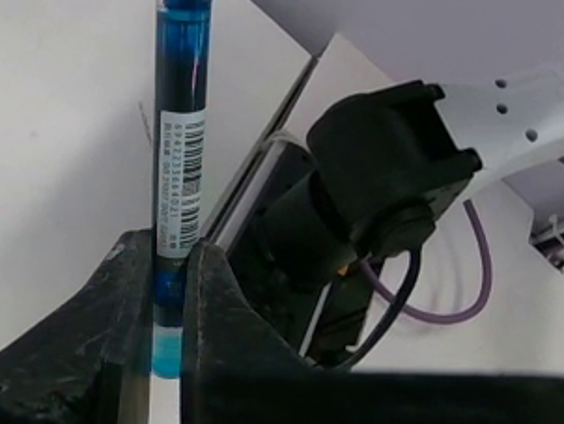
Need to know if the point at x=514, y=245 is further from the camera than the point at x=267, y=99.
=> Yes.
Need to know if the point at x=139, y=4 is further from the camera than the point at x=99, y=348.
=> Yes.
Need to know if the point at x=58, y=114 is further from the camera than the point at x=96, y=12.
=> No.
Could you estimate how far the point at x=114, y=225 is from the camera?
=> 43.5 centimeters or so.
